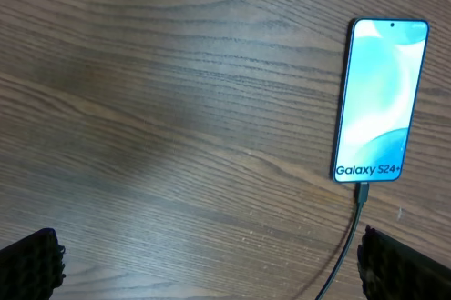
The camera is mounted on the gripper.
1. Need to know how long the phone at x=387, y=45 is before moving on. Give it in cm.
approximately 15.6 centimetres
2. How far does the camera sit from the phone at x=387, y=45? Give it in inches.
approximately 10.6 inches
